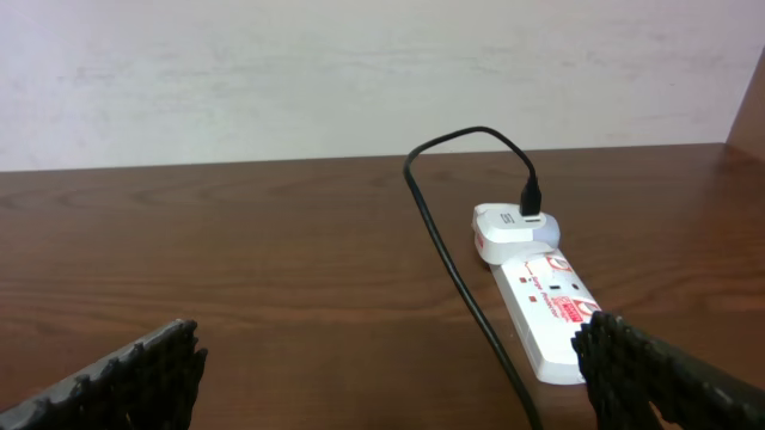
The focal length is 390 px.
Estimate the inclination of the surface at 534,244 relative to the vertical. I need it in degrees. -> About 20 degrees
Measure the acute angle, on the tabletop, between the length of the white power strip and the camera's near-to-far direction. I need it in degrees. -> About 7 degrees
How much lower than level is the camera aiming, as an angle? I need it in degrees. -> About 31 degrees
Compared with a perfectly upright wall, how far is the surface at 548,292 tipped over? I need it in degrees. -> About 83 degrees
